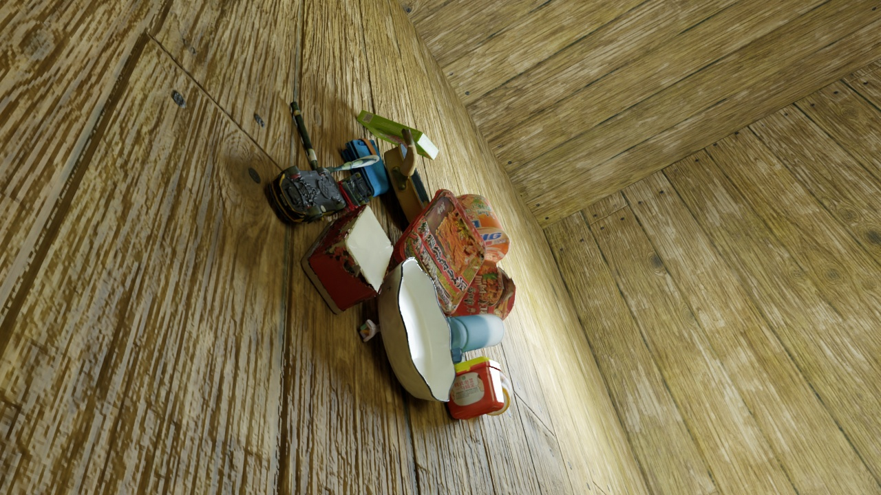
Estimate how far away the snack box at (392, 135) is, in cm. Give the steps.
Edges: (356, 118), (438, 150)
Real size ≈ 17.5 cm
Apparent size = √((438 - 356)² + (150 - 118)²) = 88 px
Focal length ≈ 630 px
Depth = focal length × real size / apparent size = 630 × 17.5 / 88 = 125.3 cm
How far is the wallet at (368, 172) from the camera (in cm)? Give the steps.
Edges: (356, 139), (375, 196)
Real size ≈ 10.9 cm
Apparent size = √((375 - 356)² + (196 - 139)²) = 60 px
Depth = focal length × real size / apparent size = 630 × 10.9 / 60 = 114.5 cm
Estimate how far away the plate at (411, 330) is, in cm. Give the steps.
Edges: (396, 266), (444, 401)
Real size ≈ 20.4 cm
Apparent size = √((444 - 396)² + (401 - 266)²) = 143 px
Depth = focal length × real size / apparent size = 630 × 20.4 / 143 = 89.9 cm
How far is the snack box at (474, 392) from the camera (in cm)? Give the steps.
Edges: (477, 357), (476, 417)
Real size ≈ 9.3 cm
Apparent size = √((477 - 476)² + (417 - 357)²) = 60 px
Depth = focal length × real size / apparent size = 630 × 9.3 / 60 = 97.7 cm
